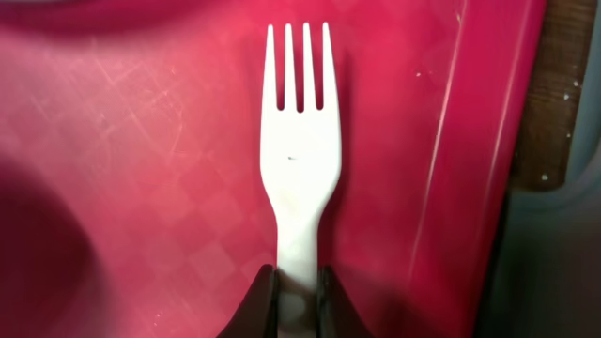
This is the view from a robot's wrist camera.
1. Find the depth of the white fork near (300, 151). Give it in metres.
It's 0.091m away.
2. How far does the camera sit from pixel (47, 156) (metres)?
Close to 0.103m.
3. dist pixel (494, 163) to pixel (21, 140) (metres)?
About 0.151m.
